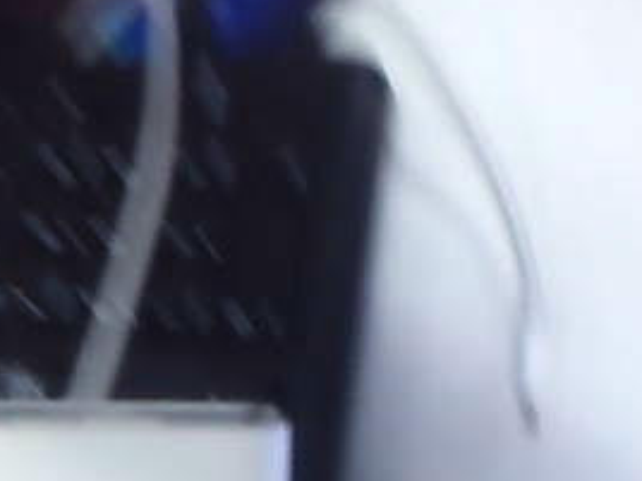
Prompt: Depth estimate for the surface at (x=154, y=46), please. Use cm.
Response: Roughly 28.7 cm.

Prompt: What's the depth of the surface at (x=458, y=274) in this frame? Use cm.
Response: It's 28.7 cm away.

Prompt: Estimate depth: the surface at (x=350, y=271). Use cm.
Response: Depth: 26.7 cm.

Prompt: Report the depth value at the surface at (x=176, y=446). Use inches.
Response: 3.5 in.

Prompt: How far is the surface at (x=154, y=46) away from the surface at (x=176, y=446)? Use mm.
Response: Around 211 mm, point to point.

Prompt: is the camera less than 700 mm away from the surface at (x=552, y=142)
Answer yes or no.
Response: Yes.

